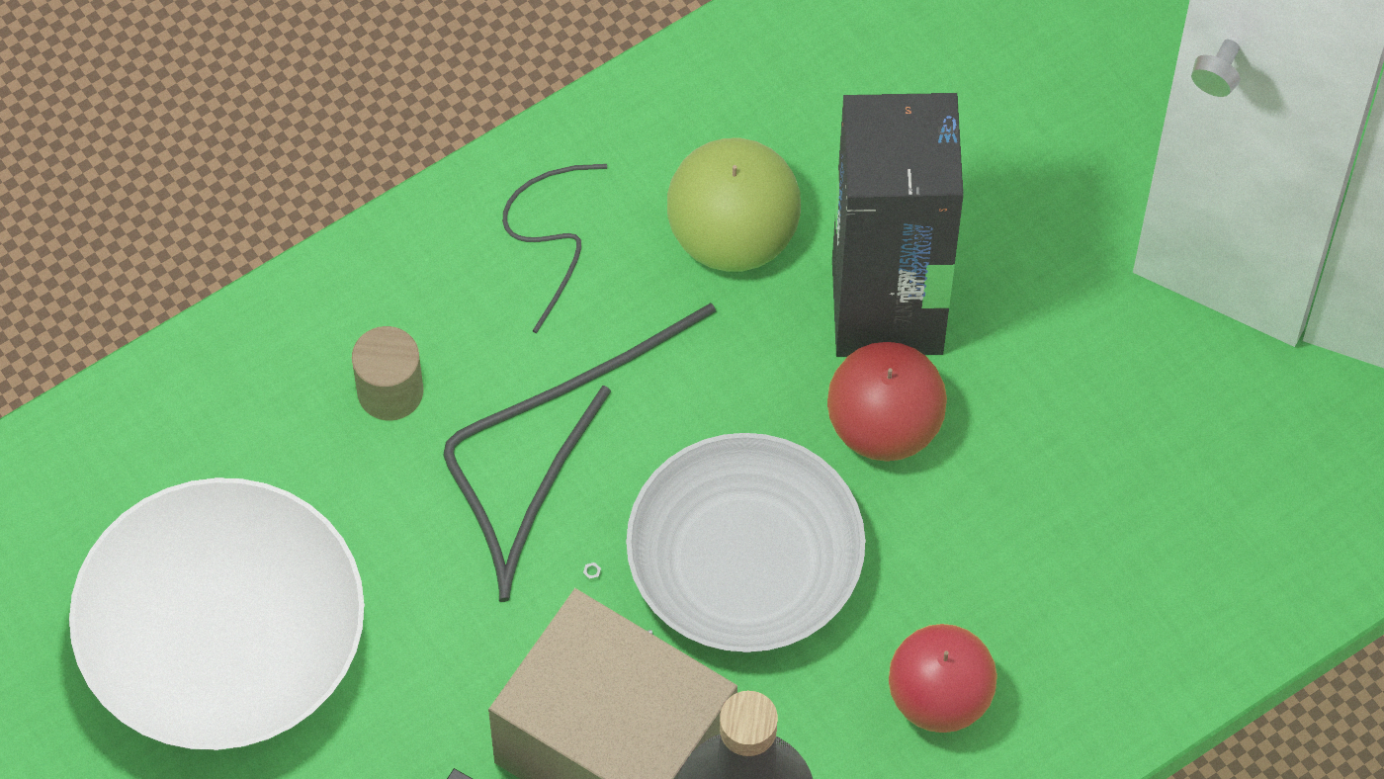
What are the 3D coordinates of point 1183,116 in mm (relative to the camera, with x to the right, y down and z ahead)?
(286, -159, 2454)

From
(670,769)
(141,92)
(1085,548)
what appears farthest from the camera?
(141,92)

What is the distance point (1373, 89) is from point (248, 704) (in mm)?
754

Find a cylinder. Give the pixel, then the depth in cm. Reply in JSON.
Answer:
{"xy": [388, 373], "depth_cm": 256.0}

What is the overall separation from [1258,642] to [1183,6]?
445mm

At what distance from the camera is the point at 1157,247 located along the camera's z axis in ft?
8.536

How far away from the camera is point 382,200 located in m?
2.669

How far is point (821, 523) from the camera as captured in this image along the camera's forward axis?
2561mm

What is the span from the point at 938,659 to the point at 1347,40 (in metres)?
0.443

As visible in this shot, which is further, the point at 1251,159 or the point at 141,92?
the point at 141,92

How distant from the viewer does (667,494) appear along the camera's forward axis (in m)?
2.561

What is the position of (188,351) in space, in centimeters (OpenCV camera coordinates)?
(-31.3, -2.4, 262.2)

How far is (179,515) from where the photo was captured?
2.535m

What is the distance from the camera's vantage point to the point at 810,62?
8.900 feet

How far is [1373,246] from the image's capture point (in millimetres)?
2494

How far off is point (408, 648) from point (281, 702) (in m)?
0.085

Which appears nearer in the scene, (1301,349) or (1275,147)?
(1275,147)

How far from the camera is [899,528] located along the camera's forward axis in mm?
2571
